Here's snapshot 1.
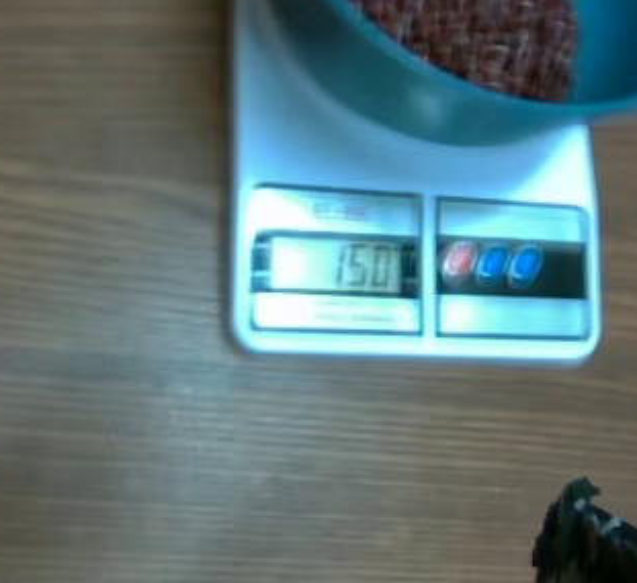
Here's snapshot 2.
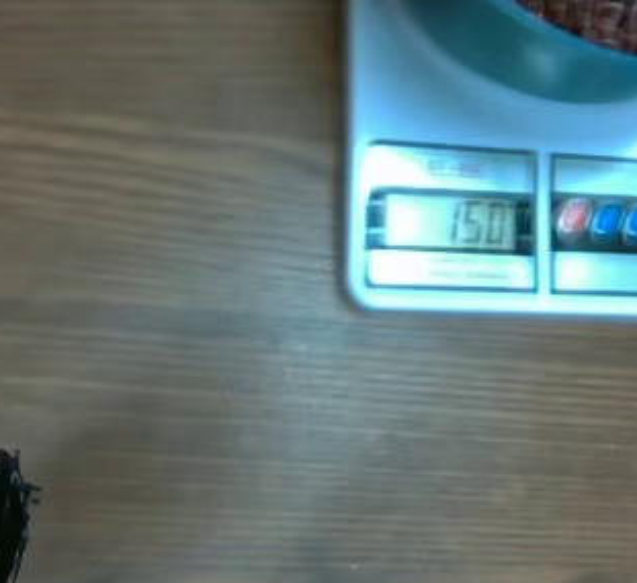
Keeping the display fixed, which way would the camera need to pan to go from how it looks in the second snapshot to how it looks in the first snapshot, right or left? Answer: Right
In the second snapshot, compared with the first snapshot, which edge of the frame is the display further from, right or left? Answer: Left
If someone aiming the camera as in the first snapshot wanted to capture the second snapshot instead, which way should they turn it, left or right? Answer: Left
